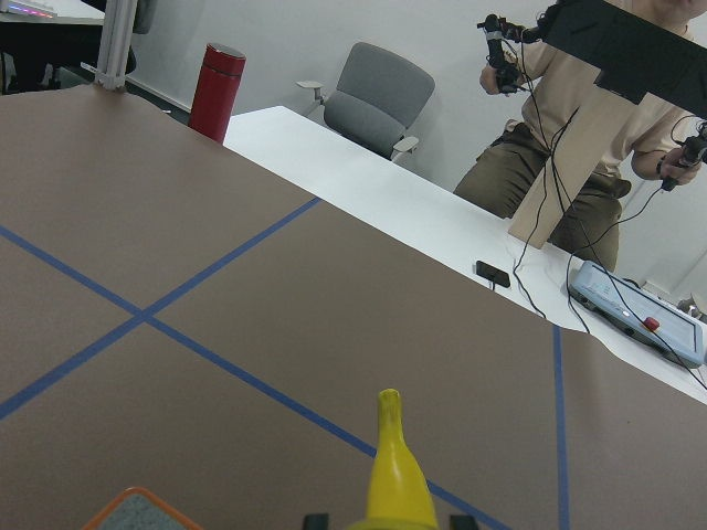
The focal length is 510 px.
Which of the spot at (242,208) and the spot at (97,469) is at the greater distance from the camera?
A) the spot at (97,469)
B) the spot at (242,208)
B) the spot at (242,208)
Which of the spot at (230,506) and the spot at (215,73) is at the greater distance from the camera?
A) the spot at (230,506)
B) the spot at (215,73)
B) the spot at (215,73)
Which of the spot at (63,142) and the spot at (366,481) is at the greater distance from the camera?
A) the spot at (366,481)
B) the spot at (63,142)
B) the spot at (63,142)
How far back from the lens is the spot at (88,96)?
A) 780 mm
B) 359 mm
A) 780 mm
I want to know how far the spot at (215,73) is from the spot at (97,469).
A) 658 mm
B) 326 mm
A) 658 mm
